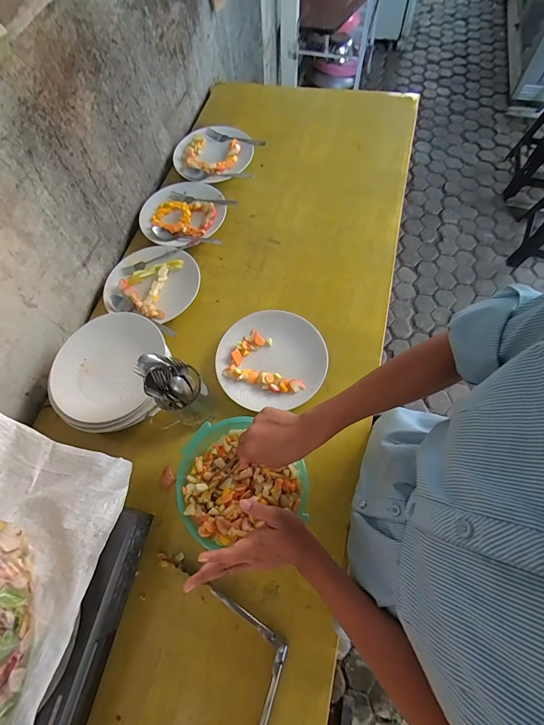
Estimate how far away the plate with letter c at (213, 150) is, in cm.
88.6
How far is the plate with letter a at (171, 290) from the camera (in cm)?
73.7
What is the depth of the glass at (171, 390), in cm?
54.5
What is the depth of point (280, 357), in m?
0.63
